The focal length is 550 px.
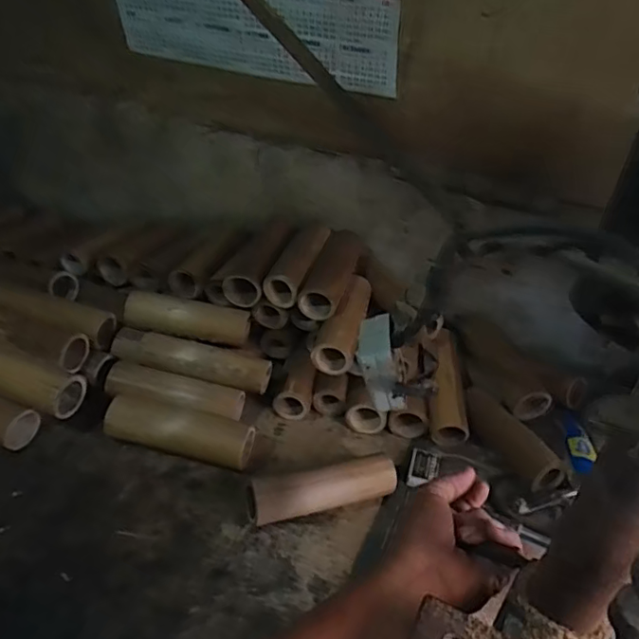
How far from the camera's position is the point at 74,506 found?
62.0cm

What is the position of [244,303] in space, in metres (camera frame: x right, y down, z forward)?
(-0.112, -0.023, 0.814)

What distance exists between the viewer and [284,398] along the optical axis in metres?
0.78

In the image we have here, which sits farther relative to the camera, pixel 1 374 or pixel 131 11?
pixel 131 11

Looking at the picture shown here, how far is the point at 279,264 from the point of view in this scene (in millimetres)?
793

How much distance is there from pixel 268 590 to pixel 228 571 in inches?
1.87

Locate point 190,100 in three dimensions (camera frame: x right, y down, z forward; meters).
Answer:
(-0.225, -0.379, 0.947)

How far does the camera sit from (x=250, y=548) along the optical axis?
2.009 feet

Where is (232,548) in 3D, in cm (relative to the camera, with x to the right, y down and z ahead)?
(-9.7, 25.5, 60.9)

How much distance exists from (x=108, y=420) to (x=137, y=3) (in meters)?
0.64

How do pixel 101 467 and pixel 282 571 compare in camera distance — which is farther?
pixel 101 467

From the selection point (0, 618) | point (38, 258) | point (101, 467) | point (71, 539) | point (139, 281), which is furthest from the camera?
point (38, 258)

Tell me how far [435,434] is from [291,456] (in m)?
0.20

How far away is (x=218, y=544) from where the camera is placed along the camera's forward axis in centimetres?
61.1

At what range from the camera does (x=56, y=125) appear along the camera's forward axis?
1102mm

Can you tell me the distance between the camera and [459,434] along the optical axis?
0.77m

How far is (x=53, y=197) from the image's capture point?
110.4 centimetres

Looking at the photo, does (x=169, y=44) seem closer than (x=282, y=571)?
No

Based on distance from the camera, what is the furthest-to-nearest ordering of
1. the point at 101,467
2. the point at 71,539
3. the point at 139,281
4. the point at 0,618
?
the point at 139,281 > the point at 101,467 > the point at 71,539 > the point at 0,618

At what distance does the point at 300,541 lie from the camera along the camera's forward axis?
62.7 cm

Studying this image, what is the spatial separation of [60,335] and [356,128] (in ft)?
1.78

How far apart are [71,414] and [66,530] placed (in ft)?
0.55

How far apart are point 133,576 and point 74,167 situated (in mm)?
813
